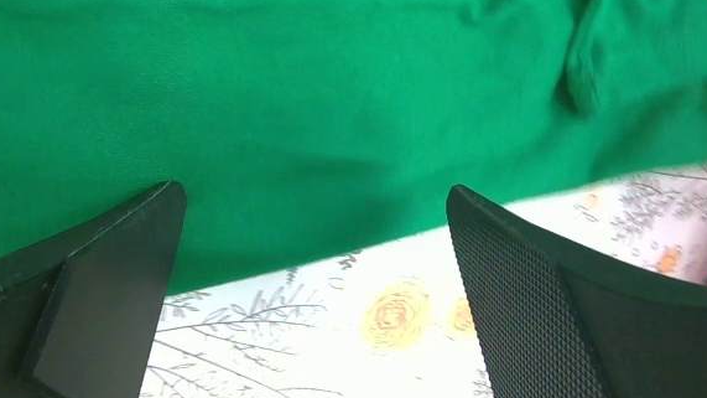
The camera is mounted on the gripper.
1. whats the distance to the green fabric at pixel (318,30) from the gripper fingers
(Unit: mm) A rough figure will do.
52 millimeters
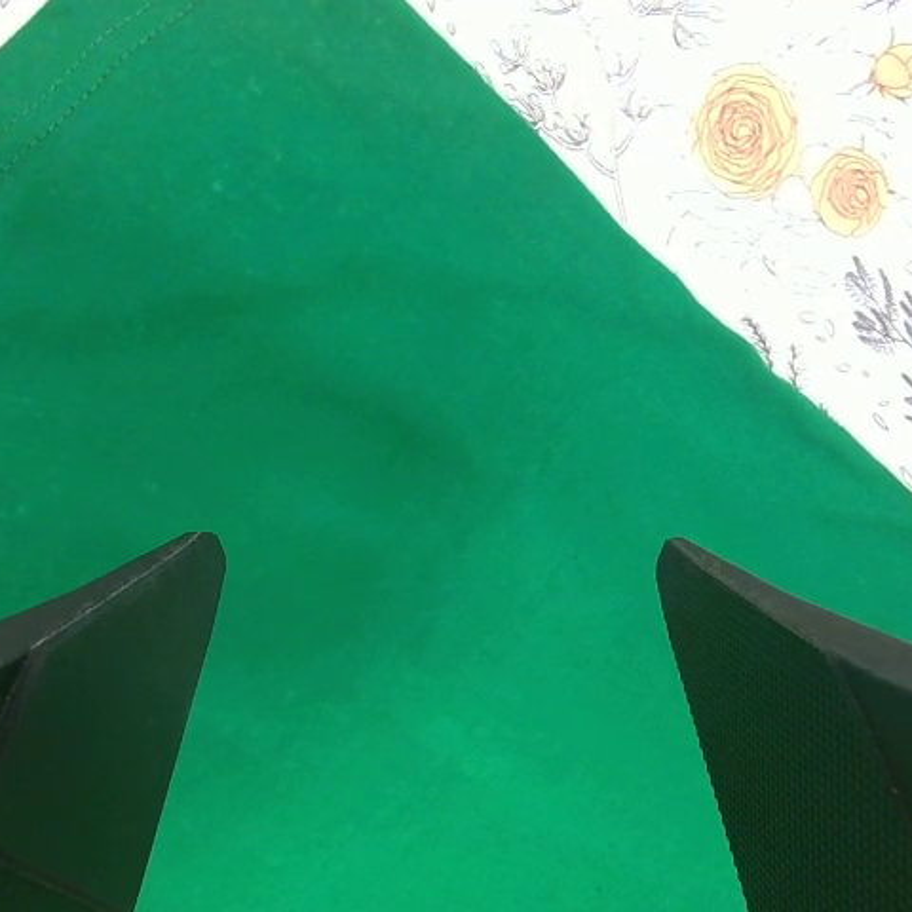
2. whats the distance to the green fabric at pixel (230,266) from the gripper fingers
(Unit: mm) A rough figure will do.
98 millimeters
